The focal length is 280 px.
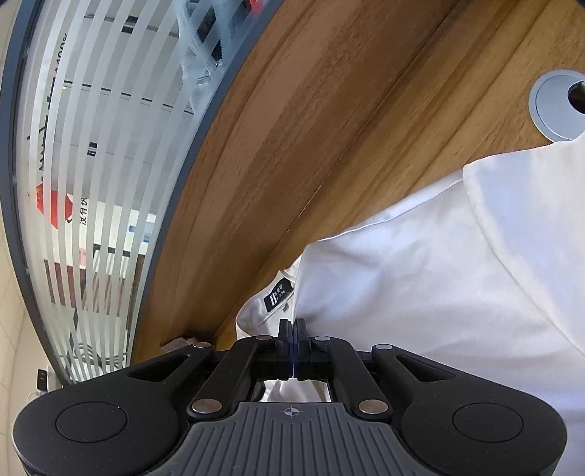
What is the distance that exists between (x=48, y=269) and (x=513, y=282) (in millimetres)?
503

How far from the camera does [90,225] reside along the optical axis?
26.9 cm

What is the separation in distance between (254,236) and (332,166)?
4.58 inches

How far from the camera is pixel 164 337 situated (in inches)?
17.28

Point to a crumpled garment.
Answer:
(177, 343)

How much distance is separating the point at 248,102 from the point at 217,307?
0.292 metres

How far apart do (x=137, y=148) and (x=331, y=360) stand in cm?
24.6

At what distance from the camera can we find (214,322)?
1.392 feet

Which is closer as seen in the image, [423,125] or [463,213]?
[463,213]

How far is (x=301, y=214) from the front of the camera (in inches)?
11.73

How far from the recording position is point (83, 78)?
0.535 ft

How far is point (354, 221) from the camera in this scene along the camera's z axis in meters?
0.225

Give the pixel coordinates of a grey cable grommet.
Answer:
(563,105)

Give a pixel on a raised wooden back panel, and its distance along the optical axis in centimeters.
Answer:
(295,106), 22.4 centimeters

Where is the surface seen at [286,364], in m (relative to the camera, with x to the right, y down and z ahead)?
(-0.002, 0.042, 0.089)

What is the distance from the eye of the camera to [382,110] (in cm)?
22.2

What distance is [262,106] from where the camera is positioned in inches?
8.64

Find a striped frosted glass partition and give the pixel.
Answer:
(98, 163)

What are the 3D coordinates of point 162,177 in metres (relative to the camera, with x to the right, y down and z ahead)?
(-0.127, -0.061, 0.254)

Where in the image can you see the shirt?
(427, 296)

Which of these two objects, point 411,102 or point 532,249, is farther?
point 411,102

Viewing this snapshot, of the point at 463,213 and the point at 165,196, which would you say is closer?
the point at 463,213
